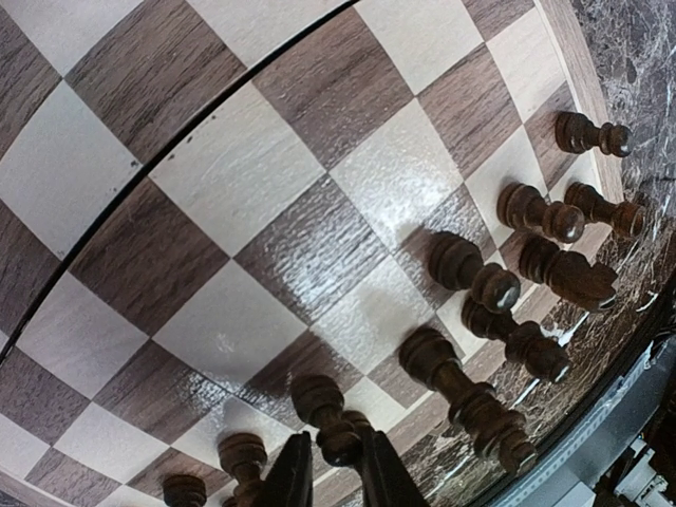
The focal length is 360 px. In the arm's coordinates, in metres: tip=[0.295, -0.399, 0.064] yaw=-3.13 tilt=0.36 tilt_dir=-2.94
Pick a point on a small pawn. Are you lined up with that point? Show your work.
Small pawn: at (578, 136)
Spot straight below the gripper: (337, 447)
Gap right in the picture ≈ 0.093 m
Gap up in the picture ≈ 0.084 m
Picture right, in the arm's axes = (cos(yaw), sin(yaw)) = (cos(-3.13), sin(-3.13)) = (-1.000, -0.012)
Picture up, in the arm's axes = (-sin(yaw), cos(yaw)) = (0.012, -1.000)
Move = gap right × picture right + gap up × picture up = 0.093 × (-1.000, -0.012) + 0.084 × (0.012, -1.000) = (-0.092, -0.085) m
New position = tip + move = (0.295, -0.399) + (-0.092, -0.085) = (0.203, -0.484) m
Distance to move = √((-0.092)² + (-0.085)²) = 0.125 m
Lined up (within 0.02 m)? 0.125 ≥ 0.02, so no
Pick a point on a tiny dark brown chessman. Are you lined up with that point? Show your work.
Tiny dark brown chessman: at (428, 358)
Spot straight below the gripper: (337, 447)
Gap right in the picture ≈ 0.034 m
Gap up in the picture ≈ 0.016 m
Picture right, in the arm's axes = (cos(yaw), sin(yaw)) = (cos(-3.13), sin(-3.13)) = (-1.000, -0.012)
Picture up, in the arm's axes = (-sin(yaw), cos(yaw)) = (0.012, -1.000)
Move = gap right × picture right + gap up × picture up = 0.034 × (-1.000, -0.012) + 0.016 × (0.012, -1.000) = (-0.034, -0.016) m
New position = tip + move = (0.295, -0.399) + (-0.034, -0.016) = (0.261, -0.415) m
Distance to move = √((-0.034)² + (-0.016)²) = 0.038 m
Lined up (within 0.02 m)? 0.038 ≥ 0.02, so no
